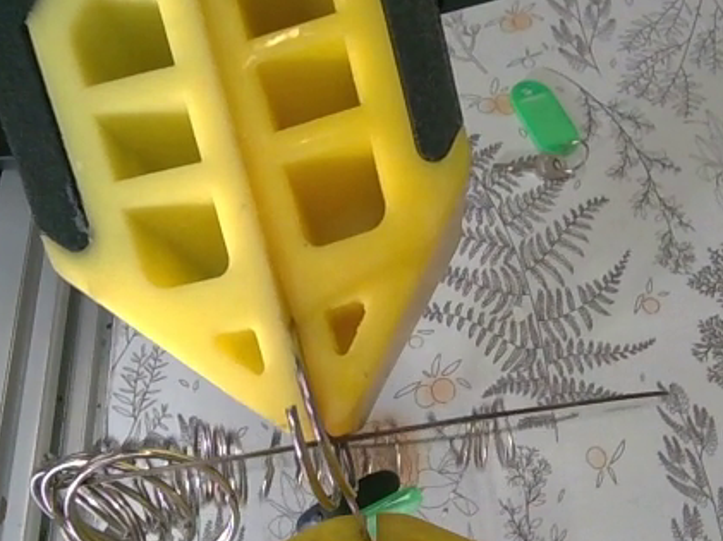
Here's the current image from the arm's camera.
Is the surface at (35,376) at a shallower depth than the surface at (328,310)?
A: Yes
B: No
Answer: B
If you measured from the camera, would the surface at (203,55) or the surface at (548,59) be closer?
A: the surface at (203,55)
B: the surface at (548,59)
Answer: A
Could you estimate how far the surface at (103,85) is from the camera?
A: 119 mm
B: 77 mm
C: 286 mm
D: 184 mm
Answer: B
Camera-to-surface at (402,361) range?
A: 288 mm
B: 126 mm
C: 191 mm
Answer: A
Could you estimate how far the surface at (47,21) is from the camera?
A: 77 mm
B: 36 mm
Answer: A
